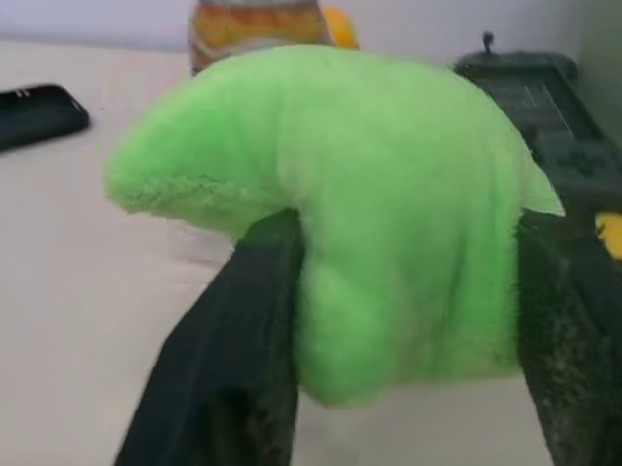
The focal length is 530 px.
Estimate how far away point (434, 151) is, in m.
0.086
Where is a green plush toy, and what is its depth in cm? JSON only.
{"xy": [408, 177], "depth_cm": 8.3}
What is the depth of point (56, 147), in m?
0.355
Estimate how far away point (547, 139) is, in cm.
31.8
